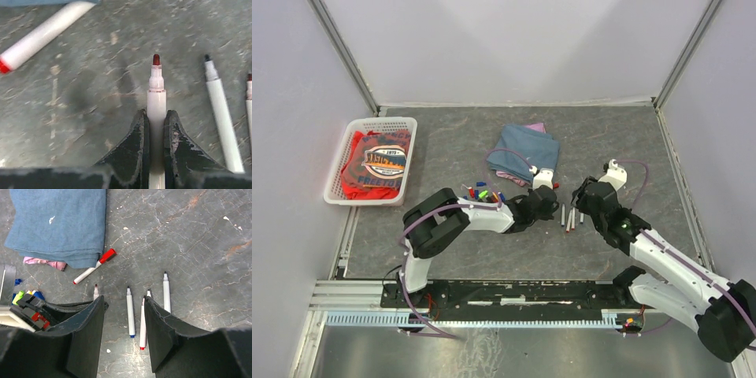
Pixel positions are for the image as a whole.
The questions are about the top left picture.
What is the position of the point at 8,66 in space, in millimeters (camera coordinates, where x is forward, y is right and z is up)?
(142, -57, 14)

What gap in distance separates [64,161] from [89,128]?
0.022m

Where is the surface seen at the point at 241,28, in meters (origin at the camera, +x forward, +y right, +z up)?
(0.172, 0.077, 0.044)

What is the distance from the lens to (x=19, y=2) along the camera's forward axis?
12.9 centimetres

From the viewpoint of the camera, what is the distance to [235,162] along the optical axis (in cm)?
16.6

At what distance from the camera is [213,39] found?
0.555ft

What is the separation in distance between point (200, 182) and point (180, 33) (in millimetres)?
137

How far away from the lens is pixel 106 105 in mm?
158

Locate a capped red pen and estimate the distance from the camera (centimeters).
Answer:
(68,19), 14.6 centimeters

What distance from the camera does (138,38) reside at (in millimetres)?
161

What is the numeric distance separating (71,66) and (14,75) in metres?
0.029

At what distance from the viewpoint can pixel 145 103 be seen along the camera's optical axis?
0.532 ft

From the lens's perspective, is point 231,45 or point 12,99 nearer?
point 12,99

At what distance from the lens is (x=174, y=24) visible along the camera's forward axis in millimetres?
164

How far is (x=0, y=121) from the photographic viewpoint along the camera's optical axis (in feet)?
0.491

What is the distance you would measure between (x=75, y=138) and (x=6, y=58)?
0.177 ft

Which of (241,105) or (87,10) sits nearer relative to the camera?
(87,10)
